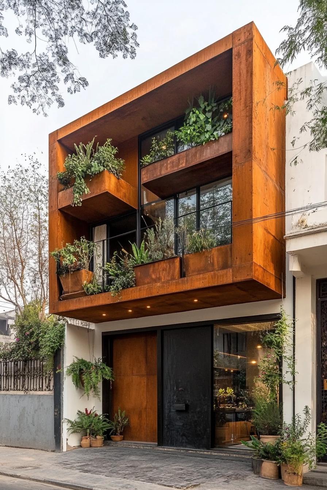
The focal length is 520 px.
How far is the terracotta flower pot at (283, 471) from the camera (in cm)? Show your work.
Endpoints: (283, 463), (283, 480)
Real size ~ 32.6 cm
Size in pixels = 480 - 463 = 17 px
Distance = focal length * real size / size in pixels = 520 * 32.6 / 17 = 997.2 cm
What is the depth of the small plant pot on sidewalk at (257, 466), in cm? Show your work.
Endpoints: (256, 457), (256, 474)
Real size ~ 34.2 cm
Size in pixels = 474 - 457 = 17 px
Distance = focal length * real size / size in pixels = 520 * 34.2 / 17 = 1046.1 cm
